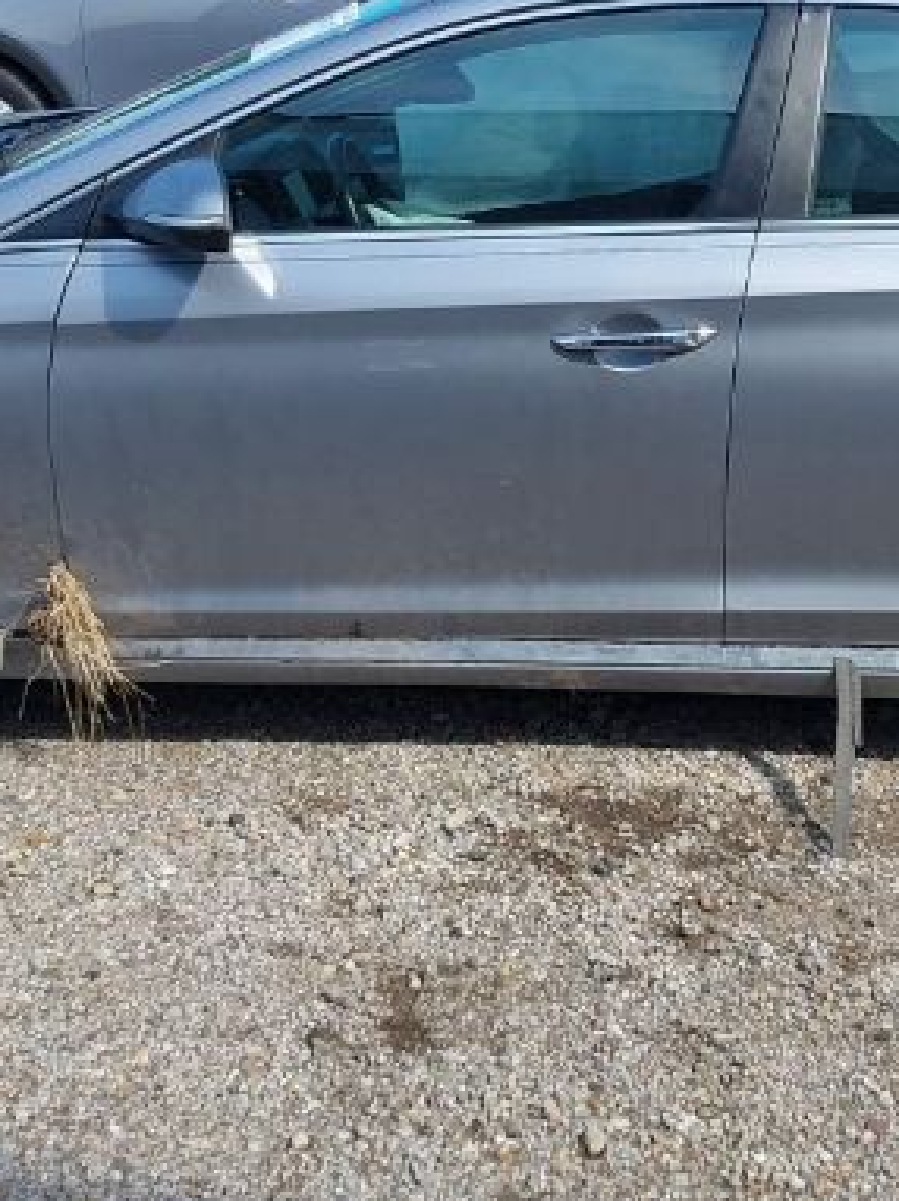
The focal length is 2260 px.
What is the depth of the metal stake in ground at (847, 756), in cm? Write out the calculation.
Edge pixels: (849, 659), (840, 857)
Real size ≈ 37.4 cm
Size in pixels = sqrt((849 - 840)^2 + (857 - 659)^2) = 198 px
Depth = focal length * real size / size in pixels = 2260 * 37.4 / 198 = 426.9 cm
